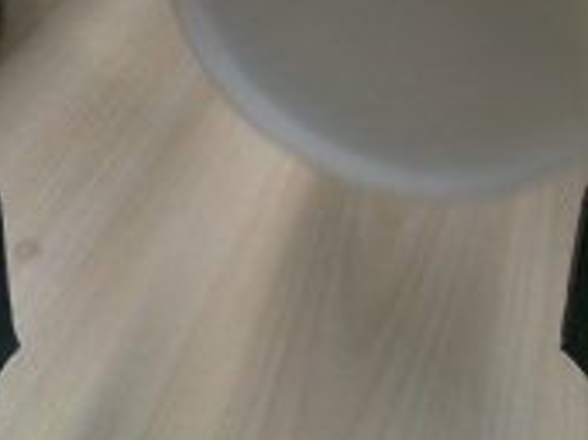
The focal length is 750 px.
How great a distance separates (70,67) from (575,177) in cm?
17.2

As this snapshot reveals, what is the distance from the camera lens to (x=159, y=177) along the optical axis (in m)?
0.20

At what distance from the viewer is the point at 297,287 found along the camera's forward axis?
19.1 centimetres

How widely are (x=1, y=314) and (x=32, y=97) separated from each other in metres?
0.12

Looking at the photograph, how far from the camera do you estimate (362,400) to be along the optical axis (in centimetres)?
17.9

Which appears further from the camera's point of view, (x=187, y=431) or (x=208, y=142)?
(x=208, y=142)

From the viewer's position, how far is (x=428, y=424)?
0.18 metres

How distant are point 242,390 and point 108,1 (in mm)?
134

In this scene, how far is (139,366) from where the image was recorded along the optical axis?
16.2cm

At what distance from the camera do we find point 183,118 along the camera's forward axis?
0.21 m

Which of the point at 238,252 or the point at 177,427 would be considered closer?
the point at 177,427

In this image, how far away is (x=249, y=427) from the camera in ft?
0.54

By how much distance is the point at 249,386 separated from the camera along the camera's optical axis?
169 millimetres

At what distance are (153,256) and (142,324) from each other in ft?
0.06

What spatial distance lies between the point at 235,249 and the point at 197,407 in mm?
44

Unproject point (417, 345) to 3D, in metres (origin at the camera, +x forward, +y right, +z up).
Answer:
(0.195, 0.031, -0.031)

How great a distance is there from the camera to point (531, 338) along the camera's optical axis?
211mm

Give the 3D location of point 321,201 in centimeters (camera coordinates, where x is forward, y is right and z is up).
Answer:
(21.3, 0.7, 0.6)

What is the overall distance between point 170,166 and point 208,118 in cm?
2.4

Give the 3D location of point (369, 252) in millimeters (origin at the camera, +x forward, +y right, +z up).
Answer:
(207, 20, -9)
